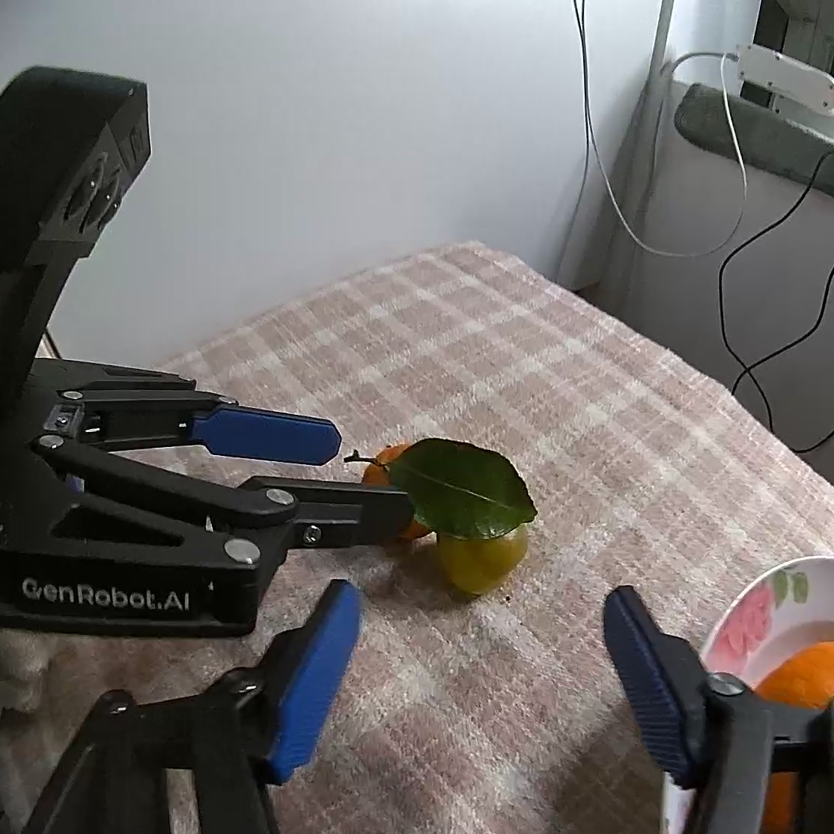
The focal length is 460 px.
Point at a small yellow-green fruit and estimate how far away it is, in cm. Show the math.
Pixel: (481, 558)
Endpoints: (440, 568), (523, 557)
Size in the image = √((523 − 440)² + (568 − 557)²) = 84 px
True size ≈ 3.1 cm
Depth = focal length × true size / size in the image = 460 × 3.1 / 84 = 17.0 cm
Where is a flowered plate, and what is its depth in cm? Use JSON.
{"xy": [810, 591], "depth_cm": 15.0}
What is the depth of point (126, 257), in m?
0.20
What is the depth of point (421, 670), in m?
0.15
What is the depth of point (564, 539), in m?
0.19
